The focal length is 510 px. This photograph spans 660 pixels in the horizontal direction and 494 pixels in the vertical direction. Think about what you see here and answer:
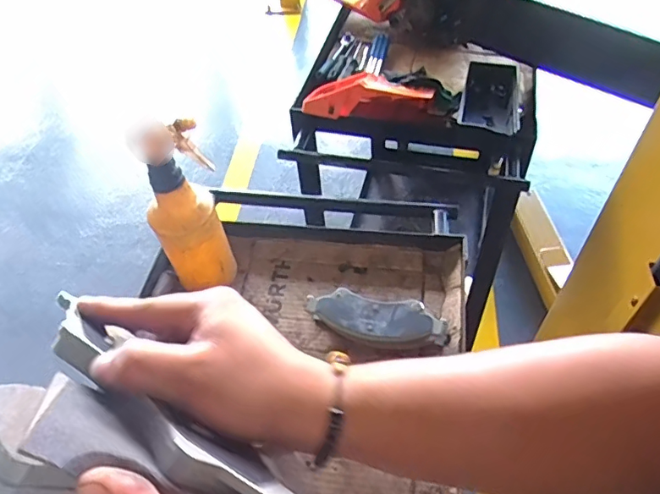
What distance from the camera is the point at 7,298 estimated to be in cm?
170.8

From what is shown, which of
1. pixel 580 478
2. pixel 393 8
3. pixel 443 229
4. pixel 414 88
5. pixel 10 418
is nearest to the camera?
pixel 10 418

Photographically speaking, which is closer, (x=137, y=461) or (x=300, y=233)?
(x=137, y=461)

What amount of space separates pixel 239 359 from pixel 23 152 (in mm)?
2353

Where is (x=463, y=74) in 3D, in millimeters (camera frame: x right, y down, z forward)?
(276, -358, 1059)

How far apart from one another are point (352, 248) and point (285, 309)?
14.0 cm

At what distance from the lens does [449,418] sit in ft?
0.88

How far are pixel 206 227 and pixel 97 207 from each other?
4.895 ft

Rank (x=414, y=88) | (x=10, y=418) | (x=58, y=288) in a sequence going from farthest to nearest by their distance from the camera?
(x=58, y=288) > (x=414, y=88) > (x=10, y=418)

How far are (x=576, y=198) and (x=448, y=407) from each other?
1703 millimetres

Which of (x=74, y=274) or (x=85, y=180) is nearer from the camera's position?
(x=74, y=274)

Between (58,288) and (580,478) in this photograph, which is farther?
(58,288)

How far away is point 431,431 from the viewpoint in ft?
0.89

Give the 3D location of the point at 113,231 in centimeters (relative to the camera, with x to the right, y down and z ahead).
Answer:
(-80.0, -5.8, 189.4)

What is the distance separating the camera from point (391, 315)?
67.7 cm

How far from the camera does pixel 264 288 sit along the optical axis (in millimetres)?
758

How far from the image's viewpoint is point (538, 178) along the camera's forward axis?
1824mm

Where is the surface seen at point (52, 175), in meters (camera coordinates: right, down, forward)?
(-1.130, -0.292, 2.088)

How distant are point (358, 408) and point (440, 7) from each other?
3.292ft

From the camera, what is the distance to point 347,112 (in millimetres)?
931

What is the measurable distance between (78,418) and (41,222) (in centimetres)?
197.3

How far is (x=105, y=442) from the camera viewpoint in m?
0.22

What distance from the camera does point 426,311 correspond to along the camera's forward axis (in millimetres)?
687
